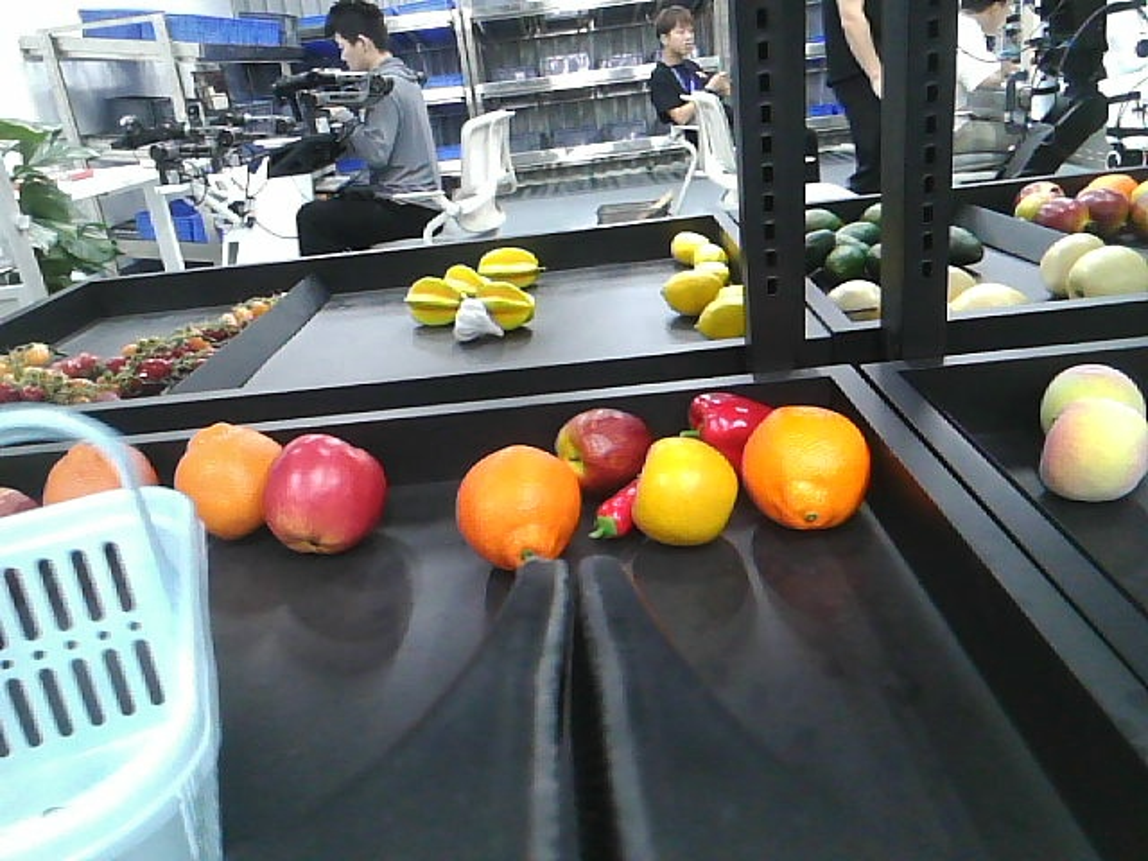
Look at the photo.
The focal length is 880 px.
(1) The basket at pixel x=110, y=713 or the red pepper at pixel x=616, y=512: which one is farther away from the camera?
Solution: the red pepper
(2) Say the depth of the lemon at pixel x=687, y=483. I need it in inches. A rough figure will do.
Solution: 25 inches
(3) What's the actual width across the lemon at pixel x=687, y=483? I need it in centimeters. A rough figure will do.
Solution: 7 centimeters
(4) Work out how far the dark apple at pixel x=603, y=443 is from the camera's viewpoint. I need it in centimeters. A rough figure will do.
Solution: 72 centimeters
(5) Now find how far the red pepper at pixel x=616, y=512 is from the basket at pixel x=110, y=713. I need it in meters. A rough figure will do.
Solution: 0.36 meters
